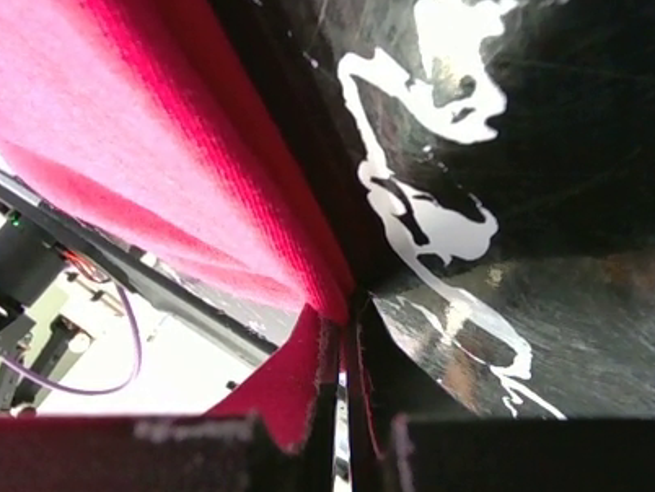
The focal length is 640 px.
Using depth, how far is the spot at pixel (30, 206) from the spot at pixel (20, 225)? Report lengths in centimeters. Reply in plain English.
The Euclidean distance from the spot at pixel (30, 206) to the spot at pixel (20, 225) measures 2.0 cm.
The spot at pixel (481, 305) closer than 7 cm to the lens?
No.
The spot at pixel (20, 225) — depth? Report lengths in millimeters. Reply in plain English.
Seen from the camera, the spot at pixel (20, 225) lies at a depth of 540 mm.
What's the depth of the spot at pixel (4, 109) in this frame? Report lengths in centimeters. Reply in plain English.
From the viewpoint of this photo, the spot at pixel (4, 109) is 14.6 cm away.
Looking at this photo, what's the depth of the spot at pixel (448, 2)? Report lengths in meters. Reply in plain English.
Relative to the camera, the spot at pixel (448, 2) sits at a depth of 0.055 m.
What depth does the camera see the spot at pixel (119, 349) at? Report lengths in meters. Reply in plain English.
From the viewpoint of this photo, the spot at pixel (119, 349) is 1.567 m away.
